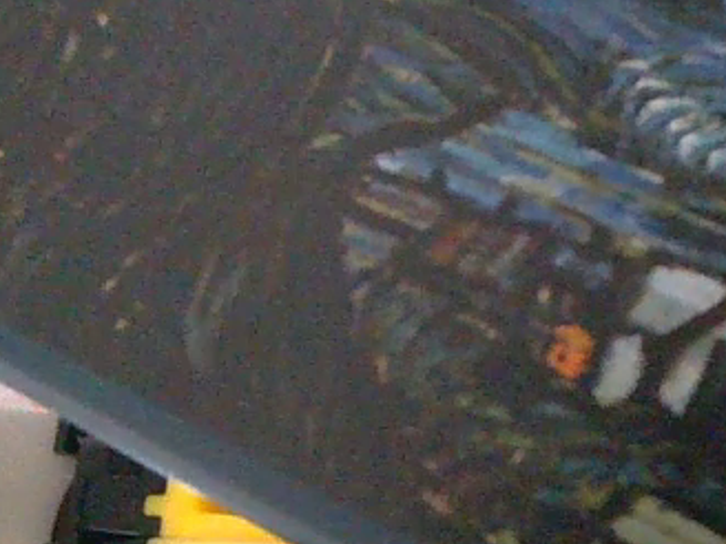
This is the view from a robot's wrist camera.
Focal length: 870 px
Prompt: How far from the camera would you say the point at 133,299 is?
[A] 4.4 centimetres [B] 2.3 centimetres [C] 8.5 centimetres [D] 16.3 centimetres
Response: [C] 8.5 centimetres

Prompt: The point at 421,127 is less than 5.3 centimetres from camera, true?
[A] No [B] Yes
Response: [A] No

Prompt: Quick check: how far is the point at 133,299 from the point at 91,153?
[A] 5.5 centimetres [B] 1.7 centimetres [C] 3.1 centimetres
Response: [B] 1.7 centimetres

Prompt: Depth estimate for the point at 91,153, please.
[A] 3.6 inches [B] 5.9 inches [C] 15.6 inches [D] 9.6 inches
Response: [A] 3.6 inches

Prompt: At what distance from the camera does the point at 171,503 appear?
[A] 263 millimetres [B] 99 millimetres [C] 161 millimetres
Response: [C] 161 millimetres

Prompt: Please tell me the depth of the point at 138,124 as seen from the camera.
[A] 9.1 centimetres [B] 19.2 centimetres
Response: [A] 9.1 centimetres

